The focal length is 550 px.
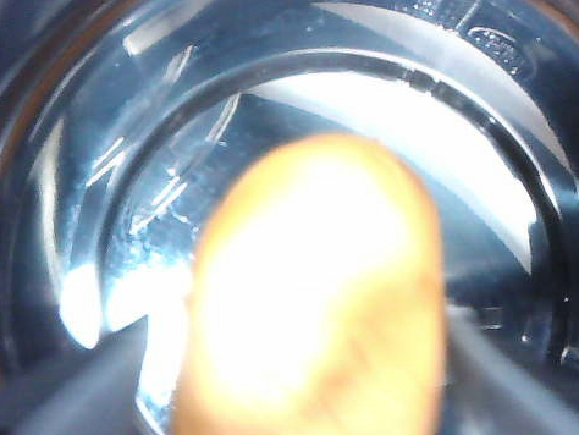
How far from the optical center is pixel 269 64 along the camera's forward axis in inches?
7.12

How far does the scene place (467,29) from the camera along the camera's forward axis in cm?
16.9

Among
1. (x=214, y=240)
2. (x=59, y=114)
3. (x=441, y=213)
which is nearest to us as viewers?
(x=214, y=240)

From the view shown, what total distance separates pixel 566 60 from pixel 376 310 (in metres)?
0.117

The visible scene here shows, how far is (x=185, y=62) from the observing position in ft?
0.560

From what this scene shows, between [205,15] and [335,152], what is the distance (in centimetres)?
8.8

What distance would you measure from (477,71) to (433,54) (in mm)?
15

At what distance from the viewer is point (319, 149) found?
0.098 metres

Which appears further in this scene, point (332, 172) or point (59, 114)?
point (59, 114)

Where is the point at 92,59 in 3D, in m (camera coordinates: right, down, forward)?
(-0.055, -0.044, 0.155)

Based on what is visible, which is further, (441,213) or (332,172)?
(441,213)

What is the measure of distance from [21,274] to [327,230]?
0.335 ft

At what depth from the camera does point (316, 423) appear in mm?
84

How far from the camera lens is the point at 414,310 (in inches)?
3.62

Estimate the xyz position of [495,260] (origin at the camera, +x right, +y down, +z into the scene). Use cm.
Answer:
(6.7, 1.4, 17.6)

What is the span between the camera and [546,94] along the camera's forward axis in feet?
0.550

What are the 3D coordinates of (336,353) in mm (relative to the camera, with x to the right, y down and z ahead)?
(7, 21, 86)

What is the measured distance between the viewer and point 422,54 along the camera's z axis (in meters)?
0.175

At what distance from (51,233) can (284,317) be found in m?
0.101

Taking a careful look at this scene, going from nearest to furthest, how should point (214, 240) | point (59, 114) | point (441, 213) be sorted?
1. point (214, 240)
2. point (59, 114)
3. point (441, 213)

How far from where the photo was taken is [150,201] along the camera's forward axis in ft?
0.581

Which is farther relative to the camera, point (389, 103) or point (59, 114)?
point (389, 103)
